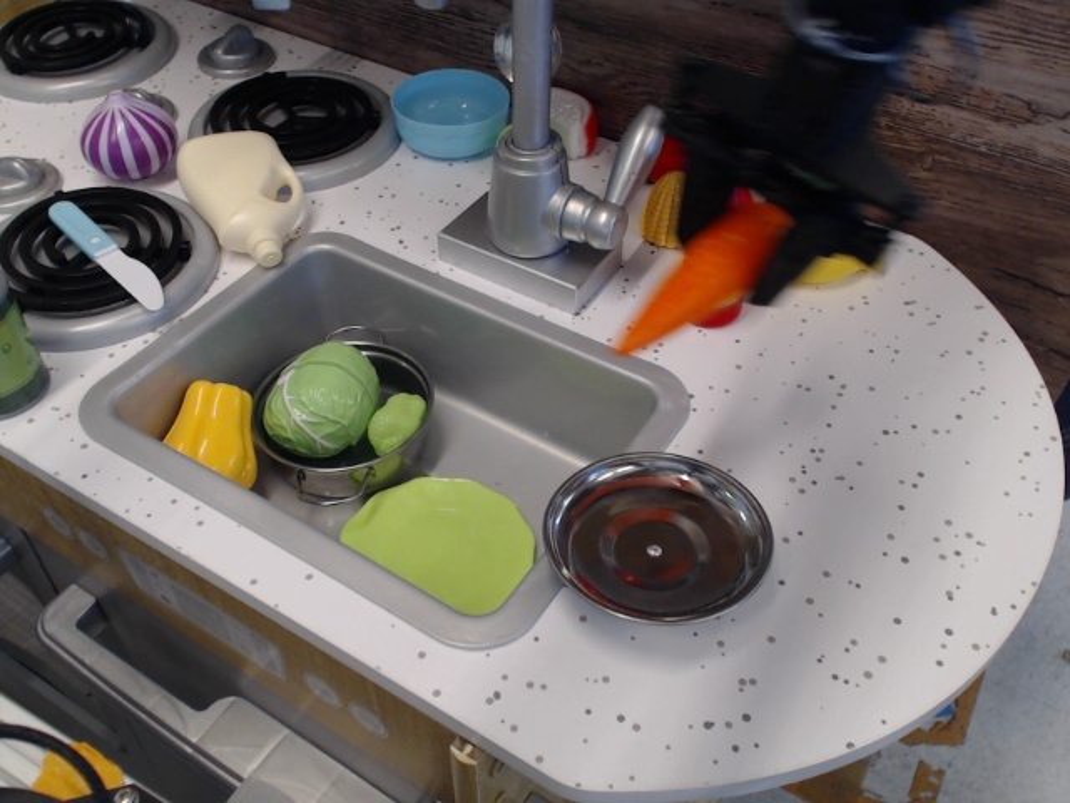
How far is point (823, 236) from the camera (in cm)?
35.9
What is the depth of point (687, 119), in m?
0.383
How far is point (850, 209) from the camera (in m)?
0.357
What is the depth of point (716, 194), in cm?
39.7
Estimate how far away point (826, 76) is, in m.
0.326
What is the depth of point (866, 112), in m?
0.360
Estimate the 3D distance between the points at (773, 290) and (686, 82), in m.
0.084
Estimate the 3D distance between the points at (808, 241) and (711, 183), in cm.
4.4
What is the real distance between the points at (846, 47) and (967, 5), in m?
0.041
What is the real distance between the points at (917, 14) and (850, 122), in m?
0.051
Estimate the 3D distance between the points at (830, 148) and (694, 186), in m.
0.054
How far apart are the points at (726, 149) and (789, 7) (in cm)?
6.3
